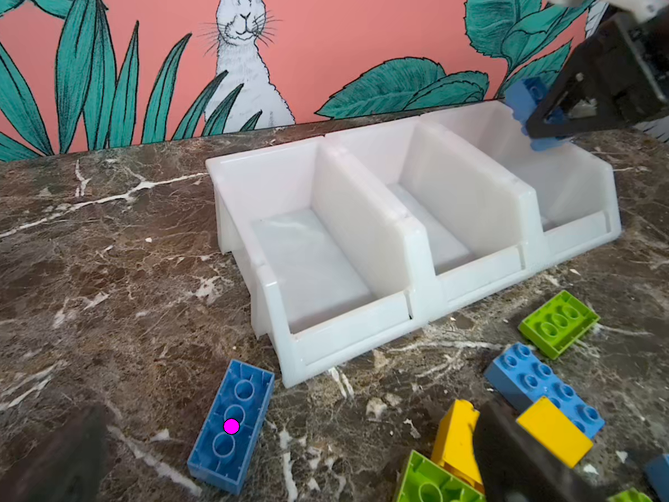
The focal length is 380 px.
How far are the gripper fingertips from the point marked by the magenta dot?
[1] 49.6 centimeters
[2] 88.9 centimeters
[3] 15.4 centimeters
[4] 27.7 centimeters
3
